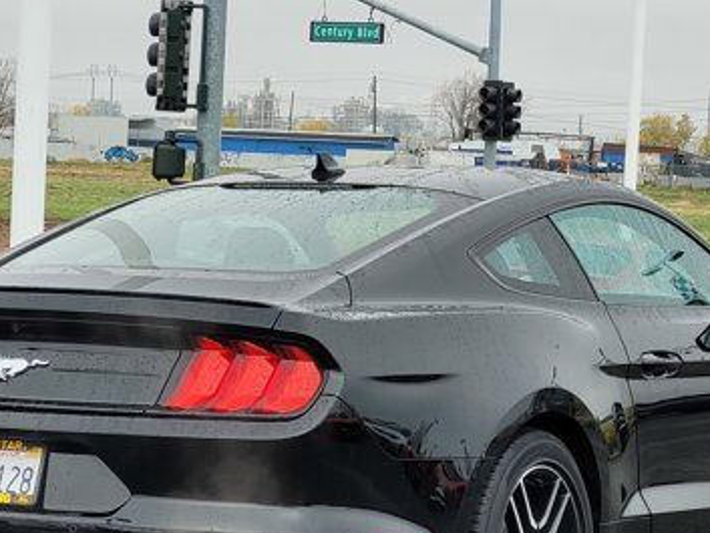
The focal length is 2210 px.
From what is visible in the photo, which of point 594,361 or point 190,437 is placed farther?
point 594,361

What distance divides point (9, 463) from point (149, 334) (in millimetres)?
496

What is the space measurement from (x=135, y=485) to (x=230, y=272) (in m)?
0.81

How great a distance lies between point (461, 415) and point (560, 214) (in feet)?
4.30

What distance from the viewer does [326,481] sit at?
560 cm

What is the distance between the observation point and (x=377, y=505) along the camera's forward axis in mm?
5698

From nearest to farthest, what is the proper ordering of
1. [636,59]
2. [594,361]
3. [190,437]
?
1. [190,437]
2. [594,361]
3. [636,59]

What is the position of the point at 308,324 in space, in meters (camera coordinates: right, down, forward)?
(-0.12, 0.15, 5.67)

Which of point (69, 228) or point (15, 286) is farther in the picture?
point (69, 228)

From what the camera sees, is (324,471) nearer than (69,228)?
Yes

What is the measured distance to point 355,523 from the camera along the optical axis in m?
5.64

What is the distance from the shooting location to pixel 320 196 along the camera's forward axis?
6.93m

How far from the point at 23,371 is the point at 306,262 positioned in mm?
910

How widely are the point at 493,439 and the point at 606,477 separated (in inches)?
28.6

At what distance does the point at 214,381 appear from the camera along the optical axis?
18.5ft

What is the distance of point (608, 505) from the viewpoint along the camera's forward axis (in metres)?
6.59

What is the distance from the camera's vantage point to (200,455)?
556 cm

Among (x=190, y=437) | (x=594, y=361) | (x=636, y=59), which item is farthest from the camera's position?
(x=636, y=59)

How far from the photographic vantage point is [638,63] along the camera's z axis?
115 feet

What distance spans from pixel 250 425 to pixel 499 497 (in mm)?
803

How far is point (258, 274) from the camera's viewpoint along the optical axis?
613 cm

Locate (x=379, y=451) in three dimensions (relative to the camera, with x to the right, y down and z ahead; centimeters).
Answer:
(6, 48, 568)

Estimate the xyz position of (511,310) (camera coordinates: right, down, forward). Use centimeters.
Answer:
(45, 13, 636)
